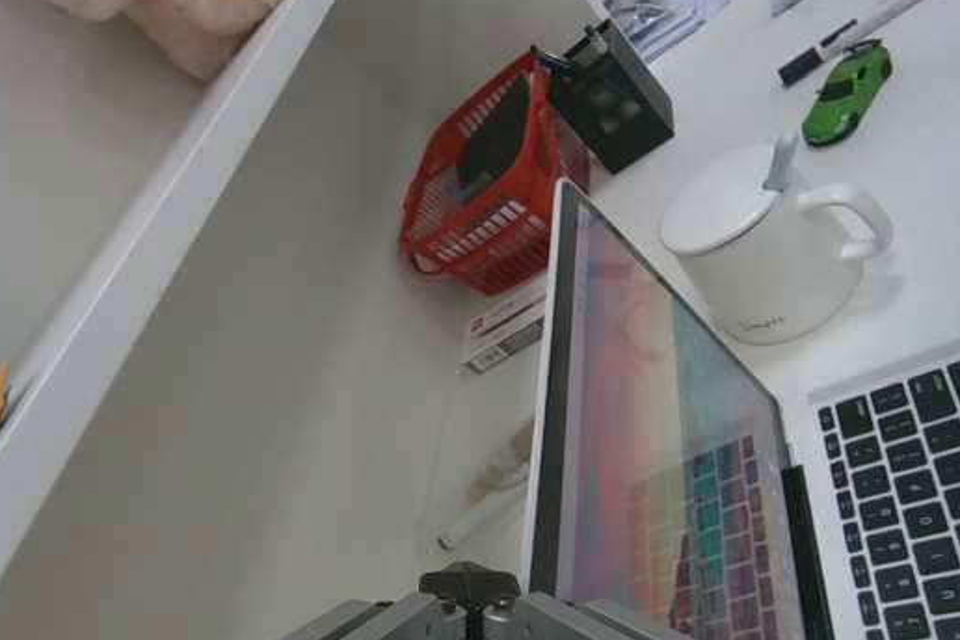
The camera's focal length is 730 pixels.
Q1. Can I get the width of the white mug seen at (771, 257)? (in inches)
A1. roughly 4.7 in

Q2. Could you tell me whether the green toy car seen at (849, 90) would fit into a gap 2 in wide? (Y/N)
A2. Y

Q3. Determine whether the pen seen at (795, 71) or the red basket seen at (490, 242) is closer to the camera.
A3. the pen

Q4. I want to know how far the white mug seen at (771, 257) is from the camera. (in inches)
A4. roughly 16.8 in

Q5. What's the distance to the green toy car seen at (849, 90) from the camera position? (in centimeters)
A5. roughly 53.1 cm

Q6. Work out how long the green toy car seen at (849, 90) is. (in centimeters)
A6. roughly 8.5 cm

